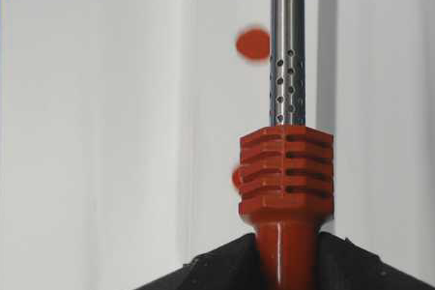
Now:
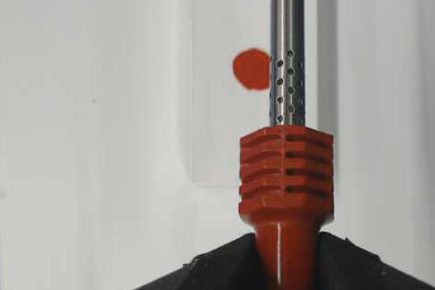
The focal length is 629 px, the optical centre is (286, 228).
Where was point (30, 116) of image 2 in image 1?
[32, 221]
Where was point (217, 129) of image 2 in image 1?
[216, 234]
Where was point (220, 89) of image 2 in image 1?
[219, 195]
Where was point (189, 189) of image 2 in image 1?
out of view
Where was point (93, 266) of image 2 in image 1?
out of view
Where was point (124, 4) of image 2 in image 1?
[126, 110]
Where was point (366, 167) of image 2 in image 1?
hidden
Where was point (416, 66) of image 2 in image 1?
[411, 167]
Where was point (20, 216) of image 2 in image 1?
out of view
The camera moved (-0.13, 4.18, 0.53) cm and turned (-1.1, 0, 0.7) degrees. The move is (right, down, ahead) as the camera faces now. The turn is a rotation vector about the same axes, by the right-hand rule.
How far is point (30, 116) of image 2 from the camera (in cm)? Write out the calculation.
Same point in image 1: (32, 221)
Lens distortion: small
Without the rotation = (32, 221) rotated by (1.1, 0, -0.7) degrees = (32, 212)
Shift in y = 212 − 116 = 96 px
Pixels from centre = 212 − 228 = -16 px
Depth = (focal length × move down − pixels from centre × move ahead) ÷ shift = (629 × 4.18 − (-16) × 0.53) ÷ 96 = (2629.22 − (-8.48)) ÷ 96 = 2637.7 ÷ 96 = 27.5 cm
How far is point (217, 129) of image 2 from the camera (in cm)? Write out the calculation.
Same point in image 1: (216, 234)
Lens distortion: small
Without the rotation = (216, 234) rotated by (1.1, 0, -0.7) degrees = (216, 223)
Shift in y = 223 − 129 = 94 px
Pixels from centre = 223 − 228 = -5 px
Depth = (focal length × move down − pixels from centre × move ahead) ÷ shift = (629 × 4.18 − (-5) × 0.53) ÷ 94 = (2629.22 − (-2.65)) ÷ 94 = 2631.87 ÷ 94 = 28.0 cm
